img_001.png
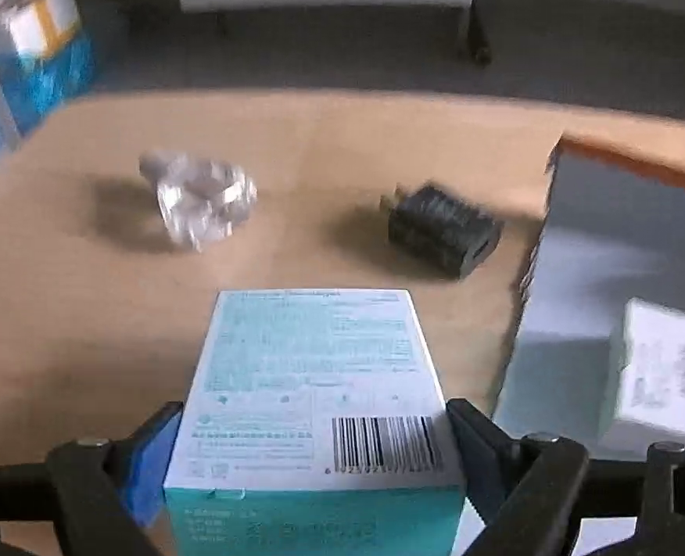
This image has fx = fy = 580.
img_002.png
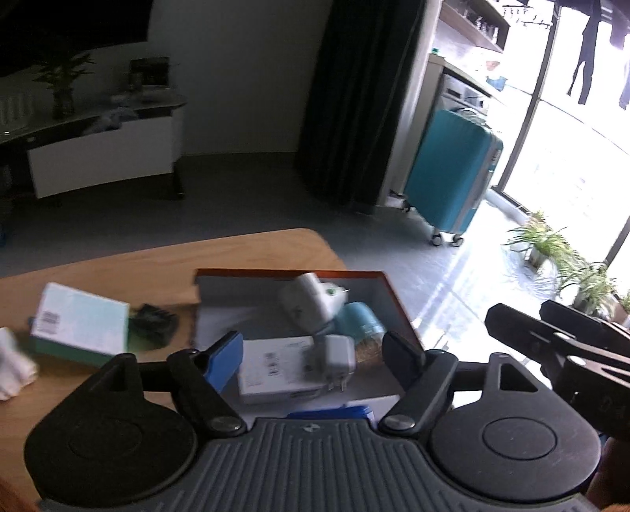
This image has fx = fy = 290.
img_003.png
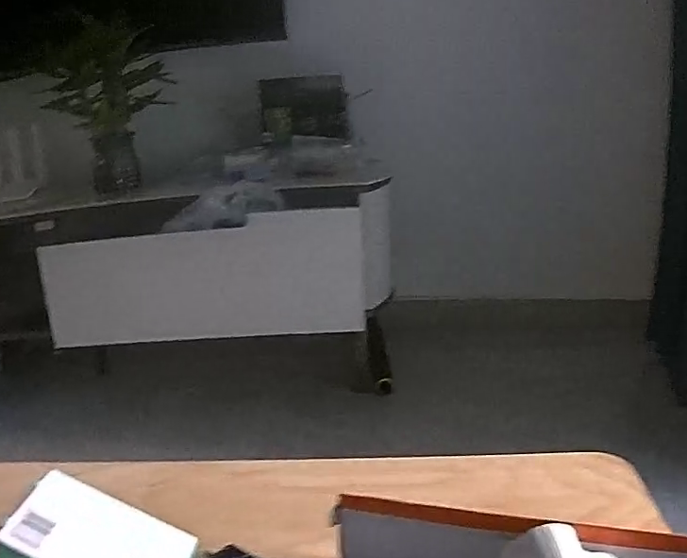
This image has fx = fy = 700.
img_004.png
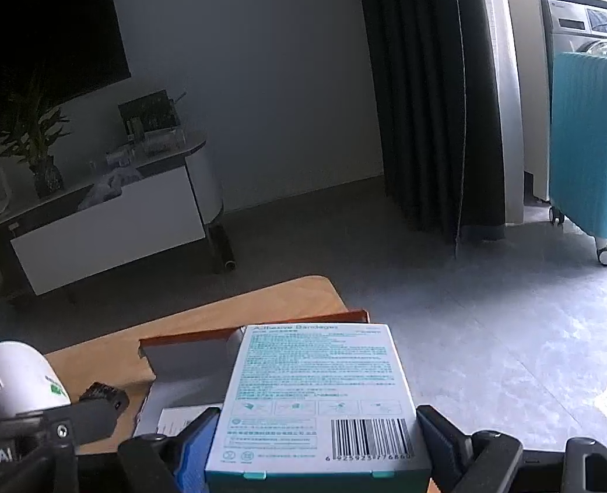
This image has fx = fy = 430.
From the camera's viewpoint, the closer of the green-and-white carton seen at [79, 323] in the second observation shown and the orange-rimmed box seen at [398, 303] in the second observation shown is the green-and-white carton.
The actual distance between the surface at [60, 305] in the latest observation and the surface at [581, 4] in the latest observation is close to 85.9 inches.
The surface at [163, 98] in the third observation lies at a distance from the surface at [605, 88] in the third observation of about 38.1 inches.
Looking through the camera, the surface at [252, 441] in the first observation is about 4.5 inches away.
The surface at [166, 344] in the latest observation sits 15.2 inches from the camera.
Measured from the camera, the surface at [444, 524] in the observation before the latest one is 13.7 inches away.
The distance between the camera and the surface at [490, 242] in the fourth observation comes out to 50.1 inches.
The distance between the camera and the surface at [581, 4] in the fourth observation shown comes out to 45.0 inches.
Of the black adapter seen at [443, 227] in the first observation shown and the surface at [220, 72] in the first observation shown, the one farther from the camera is the surface at [220, 72] in the first observation shown.
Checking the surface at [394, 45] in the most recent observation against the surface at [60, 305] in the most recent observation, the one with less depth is the surface at [394, 45] in the most recent observation.
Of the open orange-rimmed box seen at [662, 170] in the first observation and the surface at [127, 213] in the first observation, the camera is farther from the surface at [127, 213] in the first observation.
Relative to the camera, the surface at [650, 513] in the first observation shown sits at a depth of 2.6 inches.
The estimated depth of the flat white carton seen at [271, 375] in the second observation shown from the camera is 9.5 inches.
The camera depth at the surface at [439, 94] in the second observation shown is 48.1 inches.
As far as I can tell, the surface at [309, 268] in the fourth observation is 52.0 inches from the camera.
